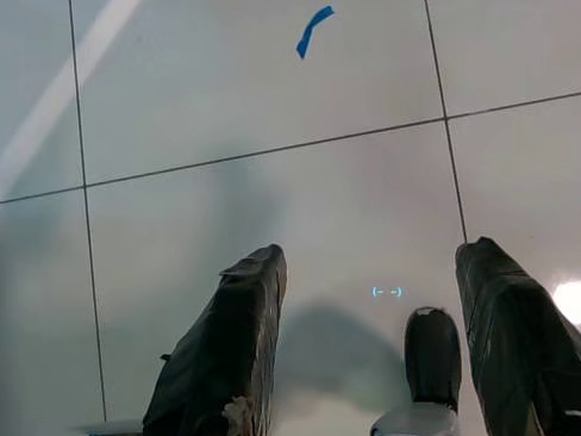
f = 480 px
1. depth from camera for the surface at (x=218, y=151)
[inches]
29.8 inches
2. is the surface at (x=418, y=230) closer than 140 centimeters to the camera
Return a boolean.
True
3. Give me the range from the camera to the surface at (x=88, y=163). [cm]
83.4 centimeters
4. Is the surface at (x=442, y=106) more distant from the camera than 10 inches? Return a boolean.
True
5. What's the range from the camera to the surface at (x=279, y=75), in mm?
731 millimeters
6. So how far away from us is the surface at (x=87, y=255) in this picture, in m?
0.831 meters
